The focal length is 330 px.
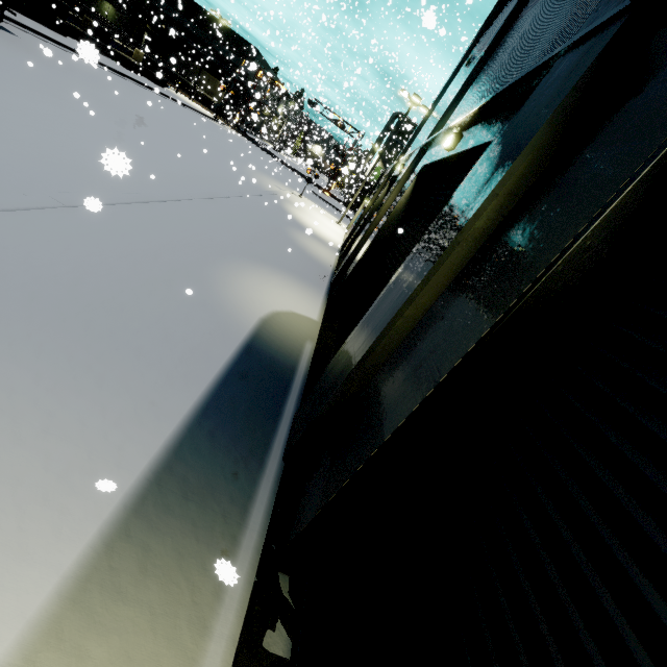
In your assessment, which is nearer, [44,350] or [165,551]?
[165,551]

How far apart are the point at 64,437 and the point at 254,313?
404 cm

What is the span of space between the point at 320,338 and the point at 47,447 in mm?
5491

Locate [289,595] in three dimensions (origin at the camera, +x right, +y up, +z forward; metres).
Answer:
(-0.40, -2.34, 2.97)

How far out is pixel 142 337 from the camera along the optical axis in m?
4.28

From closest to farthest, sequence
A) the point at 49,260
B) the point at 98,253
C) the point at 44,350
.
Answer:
1. the point at 44,350
2. the point at 49,260
3. the point at 98,253

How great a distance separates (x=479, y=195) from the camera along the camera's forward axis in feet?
9.52

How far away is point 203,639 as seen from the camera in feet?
7.58

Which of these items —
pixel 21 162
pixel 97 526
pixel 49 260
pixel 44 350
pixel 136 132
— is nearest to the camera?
pixel 97 526

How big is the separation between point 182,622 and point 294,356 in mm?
4098

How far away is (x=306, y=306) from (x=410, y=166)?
5.27 metres

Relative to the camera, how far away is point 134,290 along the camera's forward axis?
16.3 ft

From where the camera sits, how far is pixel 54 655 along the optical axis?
189 cm

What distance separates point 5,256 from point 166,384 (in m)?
2.54

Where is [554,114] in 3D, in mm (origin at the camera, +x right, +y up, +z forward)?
(1639, 1624, 2469)

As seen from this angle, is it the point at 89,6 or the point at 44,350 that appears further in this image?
the point at 89,6

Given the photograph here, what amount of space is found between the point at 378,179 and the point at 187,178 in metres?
15.5

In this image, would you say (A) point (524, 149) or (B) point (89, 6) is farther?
(B) point (89, 6)

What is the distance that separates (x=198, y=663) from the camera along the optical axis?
2.20 metres

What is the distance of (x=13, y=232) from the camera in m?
4.47

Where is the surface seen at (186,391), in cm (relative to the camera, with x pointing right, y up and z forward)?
(-176, -69, 398)

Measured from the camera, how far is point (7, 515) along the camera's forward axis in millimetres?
2242

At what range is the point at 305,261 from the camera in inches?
474
